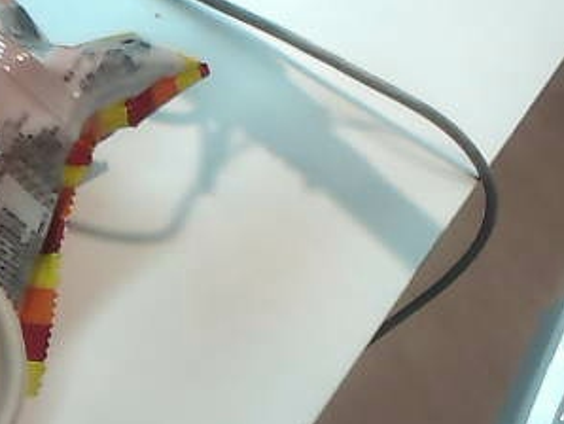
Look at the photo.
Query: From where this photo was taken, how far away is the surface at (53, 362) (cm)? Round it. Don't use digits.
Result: Twenty-nine centimetres.
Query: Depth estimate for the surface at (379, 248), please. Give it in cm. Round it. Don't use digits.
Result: Forty-two centimetres.
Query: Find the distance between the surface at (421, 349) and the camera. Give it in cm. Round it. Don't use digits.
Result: One hundred fifty-one centimetres.
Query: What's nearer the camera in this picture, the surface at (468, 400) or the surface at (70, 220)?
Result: The surface at (70, 220).
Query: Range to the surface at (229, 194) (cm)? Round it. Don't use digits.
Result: Thirty-eight centimetres.
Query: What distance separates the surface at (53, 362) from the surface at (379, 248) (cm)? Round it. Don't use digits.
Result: Eighteen centimetres.
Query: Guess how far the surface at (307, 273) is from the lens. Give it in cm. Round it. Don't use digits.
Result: Thirty-eight centimetres.
